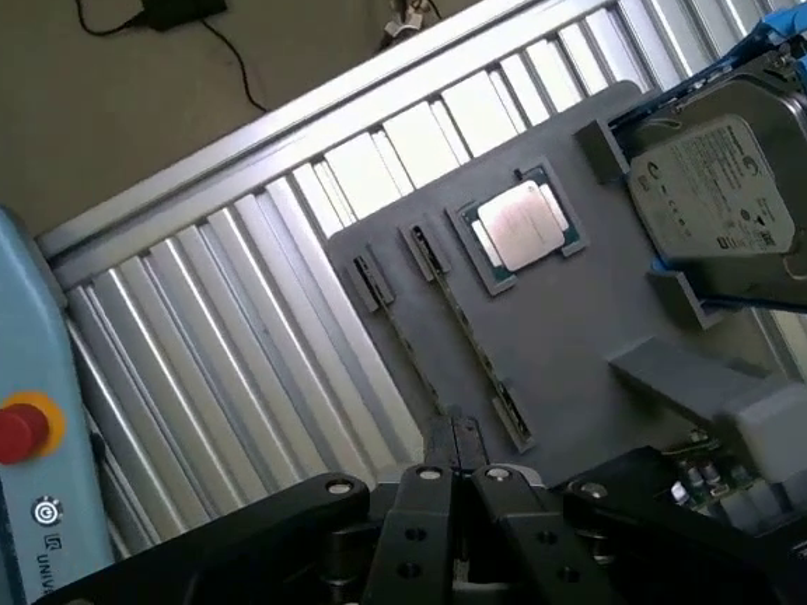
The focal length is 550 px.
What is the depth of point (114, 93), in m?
1.150
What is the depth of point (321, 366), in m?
0.336
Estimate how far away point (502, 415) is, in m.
0.309
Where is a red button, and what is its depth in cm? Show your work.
Position in the image: (11, 430)
Edge pixels: (4, 407), (22, 459)
Apparent span = √((22 − 4)² + (459 − 407)²) = 55 px
Real span ≈ 2.8 cm
Depth = focal length × real span / apparent span = 550 × 2.8 / 55 = 28.0 cm
